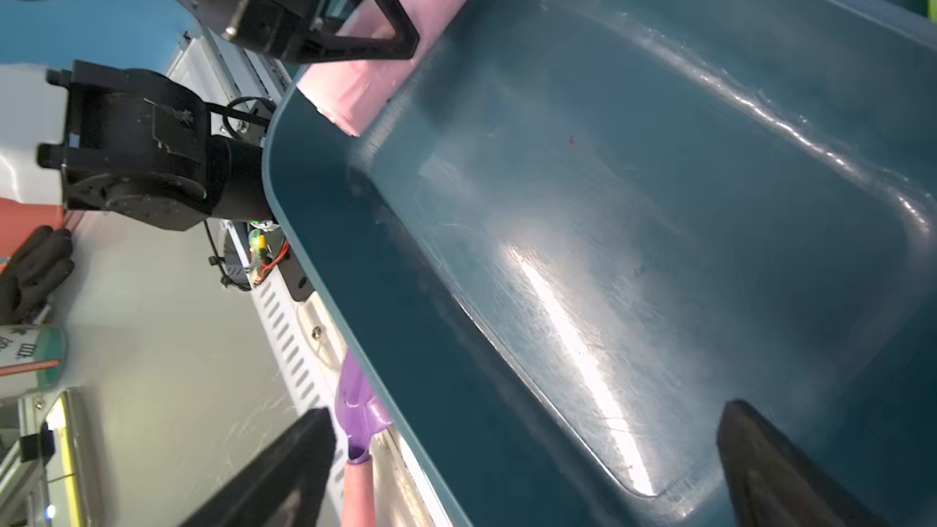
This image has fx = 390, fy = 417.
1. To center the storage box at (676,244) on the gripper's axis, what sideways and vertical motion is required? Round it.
right 3 inches and down 1 inch
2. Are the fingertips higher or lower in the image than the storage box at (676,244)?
lower
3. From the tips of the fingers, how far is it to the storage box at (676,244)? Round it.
6 inches
